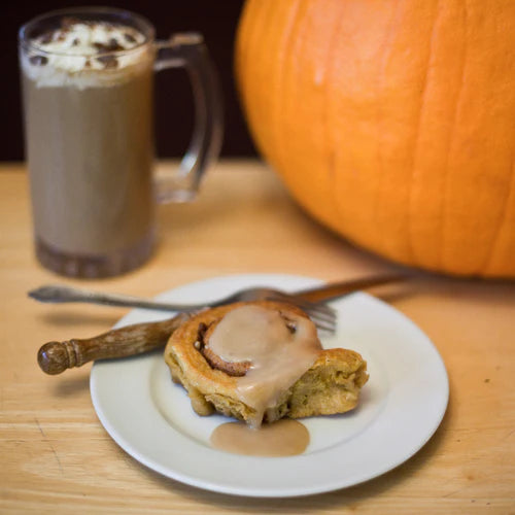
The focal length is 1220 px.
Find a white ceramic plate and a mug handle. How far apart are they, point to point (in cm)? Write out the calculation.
White ceramic plate: at (332, 442), depth ≈ 59.7 cm
Mug handle: at (203, 114), depth ≈ 79.5 cm
Difference across the image ≈ 19.6 cm
Depth difference = 79.5 − 59.7 = 19.8 cm
Total distance = √(difference across the image² + depth difference²) = √(19.6² + 19.8²) = 27.9 cm
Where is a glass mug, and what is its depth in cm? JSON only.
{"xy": [104, 135], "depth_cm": 70.3}
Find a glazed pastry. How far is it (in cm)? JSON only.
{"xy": [262, 365], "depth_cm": 60.3}
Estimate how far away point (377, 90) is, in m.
0.678
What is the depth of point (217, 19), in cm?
95.6
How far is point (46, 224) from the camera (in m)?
0.732
